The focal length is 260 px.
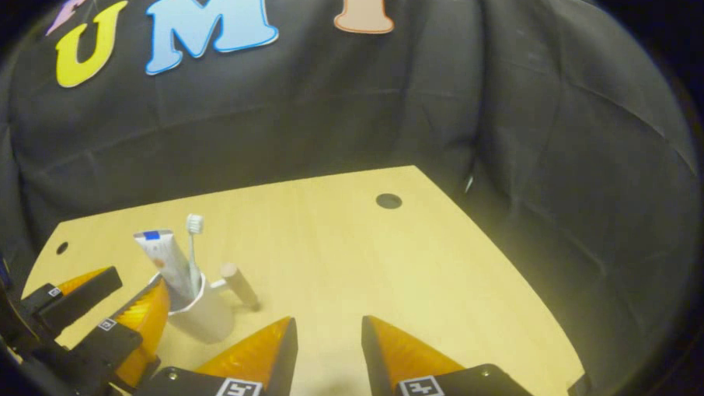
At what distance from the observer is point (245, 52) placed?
1.479 feet

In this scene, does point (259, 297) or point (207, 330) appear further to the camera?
point (259, 297)

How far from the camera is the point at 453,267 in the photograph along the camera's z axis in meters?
0.371

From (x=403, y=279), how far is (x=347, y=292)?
0.087 metres

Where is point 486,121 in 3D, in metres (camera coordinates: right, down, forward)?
(0.373, -0.241, 0.589)

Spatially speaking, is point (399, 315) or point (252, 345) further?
point (399, 315)

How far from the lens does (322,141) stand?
2.140 ft

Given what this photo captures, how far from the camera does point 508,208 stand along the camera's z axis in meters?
0.537

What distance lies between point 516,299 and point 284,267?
0.380 m

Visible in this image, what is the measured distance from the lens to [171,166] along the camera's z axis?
21.72 inches

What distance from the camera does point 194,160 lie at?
0.567 meters

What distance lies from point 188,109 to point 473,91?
2.493 feet

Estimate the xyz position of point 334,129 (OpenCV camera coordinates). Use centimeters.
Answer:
(-4.4, -20.6, 64.1)

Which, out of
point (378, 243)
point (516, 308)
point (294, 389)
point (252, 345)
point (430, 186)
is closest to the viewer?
point (252, 345)

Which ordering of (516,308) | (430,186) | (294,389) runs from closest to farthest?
(294,389) < (516,308) < (430,186)

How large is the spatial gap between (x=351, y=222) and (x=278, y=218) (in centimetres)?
14.4

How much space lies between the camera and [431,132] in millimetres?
712

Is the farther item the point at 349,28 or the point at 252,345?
the point at 349,28

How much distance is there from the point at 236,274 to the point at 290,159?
461 millimetres

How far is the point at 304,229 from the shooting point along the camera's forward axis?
0.452 metres

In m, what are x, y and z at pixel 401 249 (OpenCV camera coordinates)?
(0.085, 0.097, 0.411)

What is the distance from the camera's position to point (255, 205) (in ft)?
1.673

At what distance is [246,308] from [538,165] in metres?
0.636
